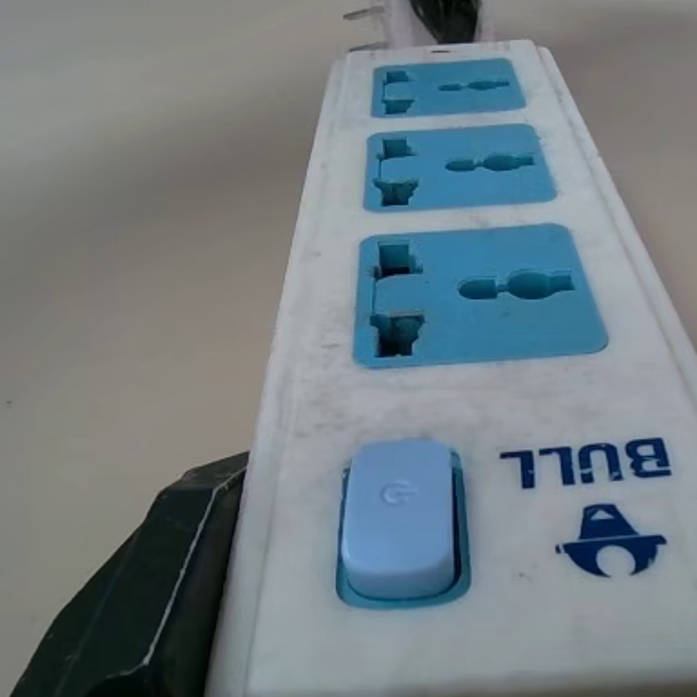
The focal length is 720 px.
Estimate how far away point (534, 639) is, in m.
0.062
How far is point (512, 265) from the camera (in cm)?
10.3
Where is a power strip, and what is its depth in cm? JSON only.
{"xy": [512, 558], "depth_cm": 6.7}
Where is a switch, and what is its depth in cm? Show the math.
Location: (398, 554)
Endpoints: (343, 520), (454, 520)
Size in pixels = 454 - 343 = 111 px
Actual size ~ 1.0 cm
Depth = focal length * actual size / size in pixels = 720 * 1.0 / 111 = 6.5 cm
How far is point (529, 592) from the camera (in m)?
0.065
